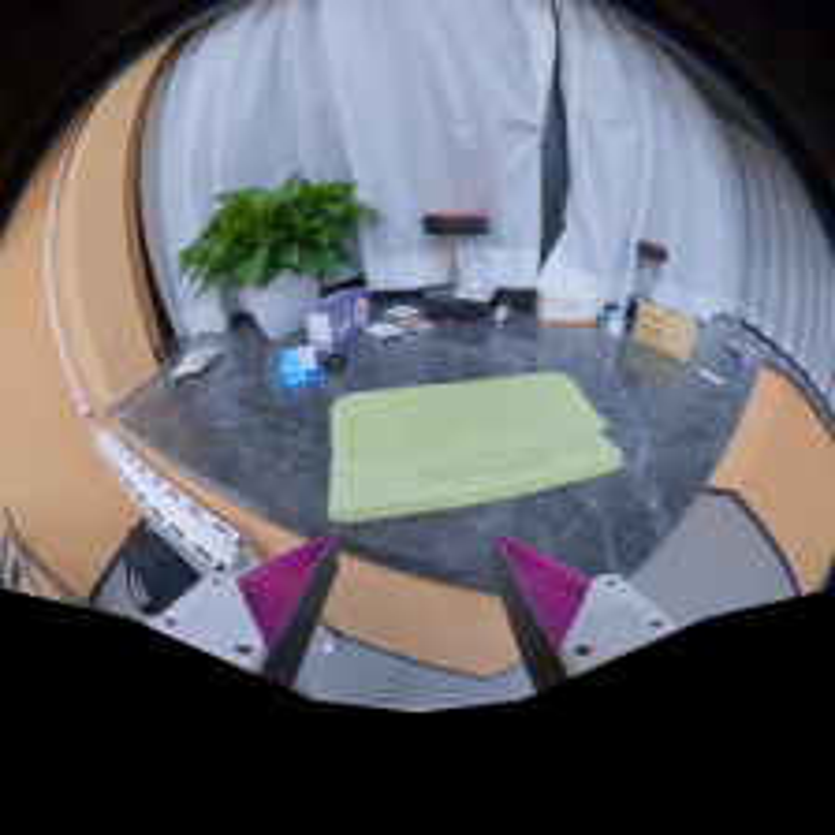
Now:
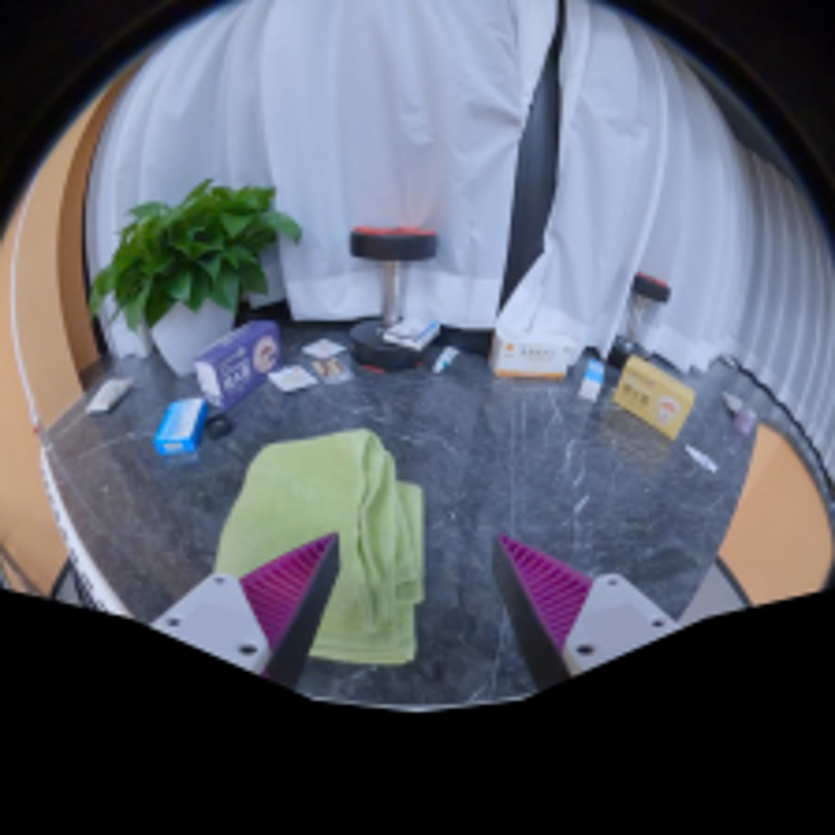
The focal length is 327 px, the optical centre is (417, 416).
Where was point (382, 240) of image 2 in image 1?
[450, 220]
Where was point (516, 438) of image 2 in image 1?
[568, 357]
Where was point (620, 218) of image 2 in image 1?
[621, 197]
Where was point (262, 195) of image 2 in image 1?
[345, 187]
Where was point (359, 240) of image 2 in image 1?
[431, 221]
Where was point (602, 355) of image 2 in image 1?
[620, 308]
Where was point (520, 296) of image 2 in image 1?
[553, 262]
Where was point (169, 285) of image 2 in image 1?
[279, 253]
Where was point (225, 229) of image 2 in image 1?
[326, 210]
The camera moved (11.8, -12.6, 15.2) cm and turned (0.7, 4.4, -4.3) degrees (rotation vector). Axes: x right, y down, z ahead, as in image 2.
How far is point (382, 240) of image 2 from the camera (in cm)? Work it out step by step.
In image 1: (450, 220)
Lens distortion: too large to triangulate
Estimated depth ≈ 49.1 cm
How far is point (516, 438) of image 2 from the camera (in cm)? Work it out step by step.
In image 1: (568, 357)
Lens distortion: too large to triangulate
Estimated depth ≈ 49.0 cm
